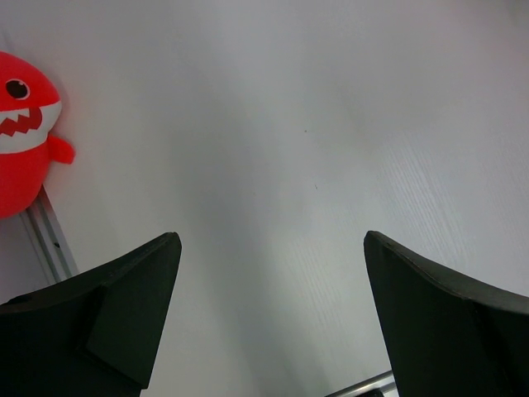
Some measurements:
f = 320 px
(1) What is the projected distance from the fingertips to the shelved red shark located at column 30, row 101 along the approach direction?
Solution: 249 millimetres.
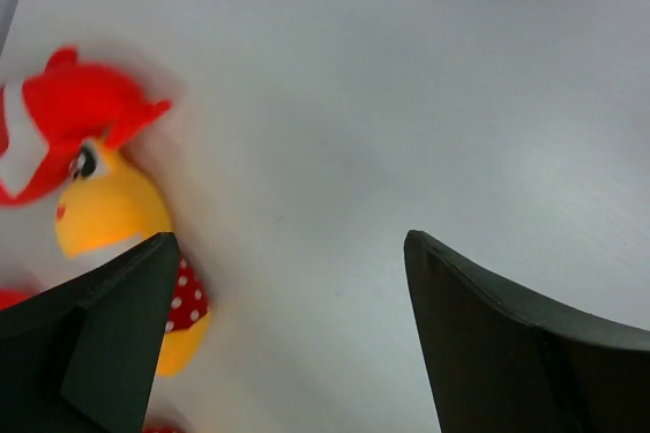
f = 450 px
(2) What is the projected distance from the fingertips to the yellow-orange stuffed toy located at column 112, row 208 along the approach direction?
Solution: 136 millimetres.
